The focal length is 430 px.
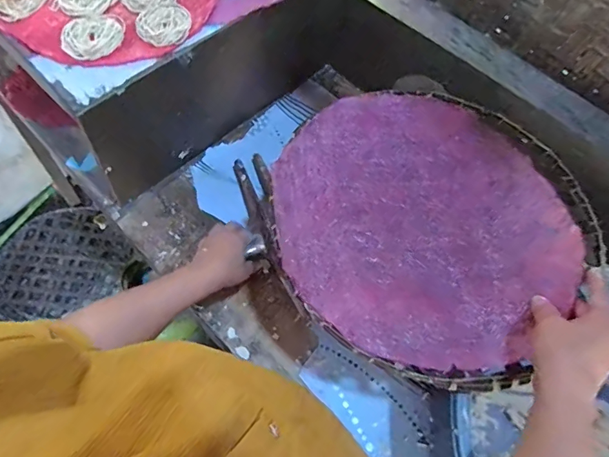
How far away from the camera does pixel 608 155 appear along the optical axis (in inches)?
28.28

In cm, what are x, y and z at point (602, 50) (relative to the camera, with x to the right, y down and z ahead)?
(49.3, -29.7, 75.0)

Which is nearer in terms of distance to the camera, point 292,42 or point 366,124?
point 366,124

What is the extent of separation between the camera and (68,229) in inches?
56.97

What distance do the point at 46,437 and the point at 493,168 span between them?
0.555m

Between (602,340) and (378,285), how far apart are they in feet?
0.636

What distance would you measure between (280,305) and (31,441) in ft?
1.531

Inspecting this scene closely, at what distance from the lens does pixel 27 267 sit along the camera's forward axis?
138.3cm

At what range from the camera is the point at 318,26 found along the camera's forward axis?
766mm

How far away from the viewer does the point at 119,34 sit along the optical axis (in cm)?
54.7

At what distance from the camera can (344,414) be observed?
2.022 ft

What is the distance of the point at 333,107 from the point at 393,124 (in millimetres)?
83

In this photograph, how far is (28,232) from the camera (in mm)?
1414

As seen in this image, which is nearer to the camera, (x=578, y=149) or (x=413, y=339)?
(x=413, y=339)

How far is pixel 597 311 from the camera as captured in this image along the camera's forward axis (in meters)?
0.408

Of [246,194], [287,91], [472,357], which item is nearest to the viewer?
[472,357]

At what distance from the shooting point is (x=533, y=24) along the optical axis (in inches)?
31.71

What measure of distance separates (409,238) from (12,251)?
1.420m

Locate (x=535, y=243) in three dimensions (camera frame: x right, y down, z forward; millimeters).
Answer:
(260, 16, 513)

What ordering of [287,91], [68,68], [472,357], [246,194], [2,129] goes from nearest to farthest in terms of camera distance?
[472,357] → [68,68] → [246,194] → [287,91] → [2,129]

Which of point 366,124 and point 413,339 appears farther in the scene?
point 366,124

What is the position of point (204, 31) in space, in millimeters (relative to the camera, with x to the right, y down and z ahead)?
(-139, -275, 577)

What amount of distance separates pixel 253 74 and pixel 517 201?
1.495 feet
